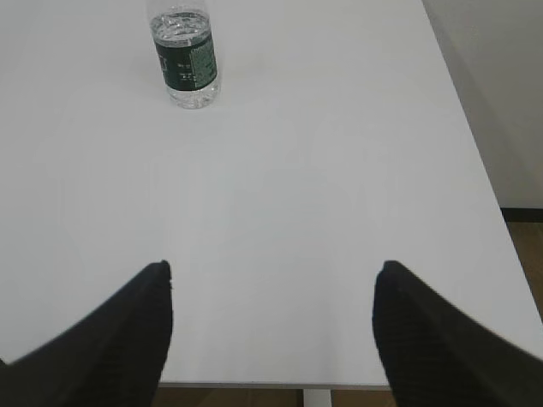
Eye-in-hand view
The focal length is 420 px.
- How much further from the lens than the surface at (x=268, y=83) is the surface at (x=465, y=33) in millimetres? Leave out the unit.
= 224
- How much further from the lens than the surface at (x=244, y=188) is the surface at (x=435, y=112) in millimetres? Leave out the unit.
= 64
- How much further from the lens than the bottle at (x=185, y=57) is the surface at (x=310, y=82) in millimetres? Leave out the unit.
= 94
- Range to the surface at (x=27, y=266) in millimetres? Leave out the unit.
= 362
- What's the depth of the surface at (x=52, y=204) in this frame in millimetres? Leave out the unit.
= 398
